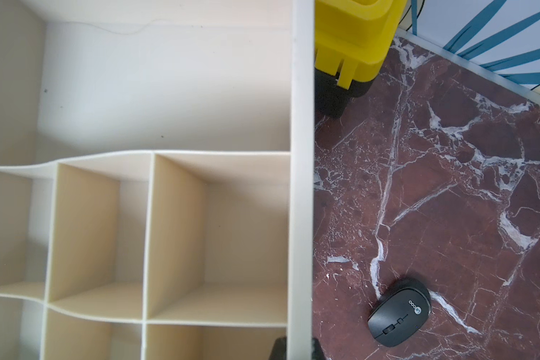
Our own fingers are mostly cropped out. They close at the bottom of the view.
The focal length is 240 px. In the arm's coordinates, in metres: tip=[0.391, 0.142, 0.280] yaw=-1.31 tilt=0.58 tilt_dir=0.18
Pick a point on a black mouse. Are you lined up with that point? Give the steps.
Black mouse: pixel (400, 313)
Where the gripper would land: (296, 350)
Offset right in the image ≈ 0.159 m
Offset up in the image ≈ -0.049 m, ignoring height (the point only appears above the landing spot because of the viewpoint)
Image right, in the arm's axes = (cos(yaw), sin(yaw)) = (cos(-1.31), sin(-1.31)) = (0.258, -0.966)
Image up, in the arm's axes = (-sin(yaw), cos(yaw)) = (0.966, 0.258)
Move = offset right * image right + offset up * image up = 0.159 * (0.258, -0.966) + (-0.049) * (0.966, 0.258) = (-0.006, -0.166) m
Target = tip + move = (0.391, 0.142) + (-0.006, -0.166) = (0.385, -0.024) m
Distance to move = sqrt((-0.006)^2 + (-0.166)^2) = 0.166 m
Lined up (within 0.02 m)? 0.166 >= 0.02, so no
